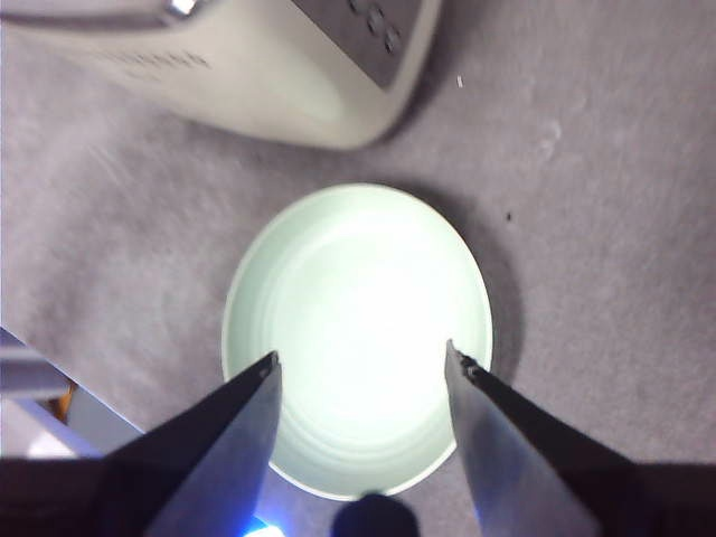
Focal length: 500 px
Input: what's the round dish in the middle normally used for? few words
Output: holding or serving food
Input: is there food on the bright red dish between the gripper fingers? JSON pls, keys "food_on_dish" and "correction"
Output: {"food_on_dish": false, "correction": "the dish is pale green, not bright red"}
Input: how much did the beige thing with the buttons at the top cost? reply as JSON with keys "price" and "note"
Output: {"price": null, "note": "can't tell the price from a photo"}
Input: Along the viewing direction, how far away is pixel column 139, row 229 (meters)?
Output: ~0.487 meters
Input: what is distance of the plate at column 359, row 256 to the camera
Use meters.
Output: ~0.347 meters
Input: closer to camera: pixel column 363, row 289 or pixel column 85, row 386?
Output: pixel column 363, row 289
